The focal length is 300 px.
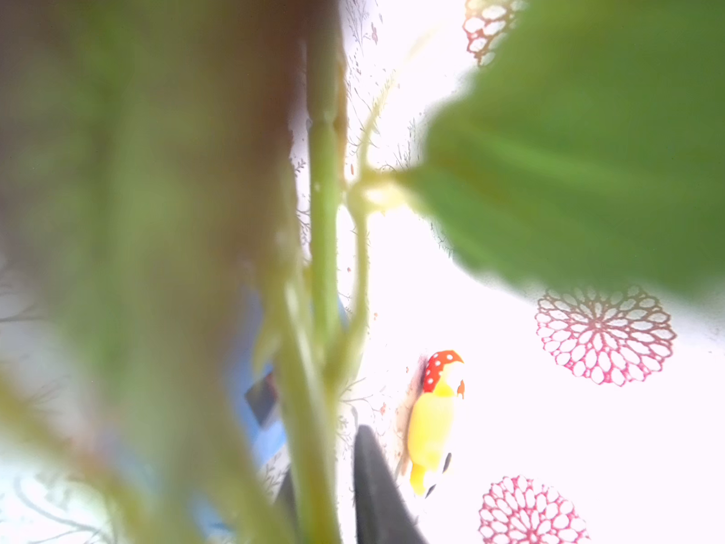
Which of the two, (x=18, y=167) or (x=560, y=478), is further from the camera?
(x=560, y=478)

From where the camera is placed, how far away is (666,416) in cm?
51.5

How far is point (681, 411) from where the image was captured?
1.673 ft

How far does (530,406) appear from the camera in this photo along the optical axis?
0.59 m

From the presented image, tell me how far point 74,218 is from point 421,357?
44.8 centimetres

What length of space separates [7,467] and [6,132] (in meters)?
0.10

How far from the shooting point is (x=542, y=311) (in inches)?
25.01

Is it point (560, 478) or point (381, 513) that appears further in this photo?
point (560, 478)

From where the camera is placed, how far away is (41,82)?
0.09m

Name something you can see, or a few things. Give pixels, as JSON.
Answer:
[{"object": "stem", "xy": [322, 235]}]

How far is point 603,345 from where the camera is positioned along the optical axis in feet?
1.89

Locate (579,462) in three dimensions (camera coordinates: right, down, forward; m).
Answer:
(0.365, 0.300, 0.537)

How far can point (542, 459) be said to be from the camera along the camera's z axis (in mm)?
557

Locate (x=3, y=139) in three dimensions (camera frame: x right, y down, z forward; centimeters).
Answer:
(-10.8, -3.7, 8.4)

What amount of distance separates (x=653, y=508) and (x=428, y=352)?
15.40 inches

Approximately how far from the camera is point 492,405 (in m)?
0.62

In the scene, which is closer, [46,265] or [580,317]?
[46,265]

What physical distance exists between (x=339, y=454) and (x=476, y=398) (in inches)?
18.21
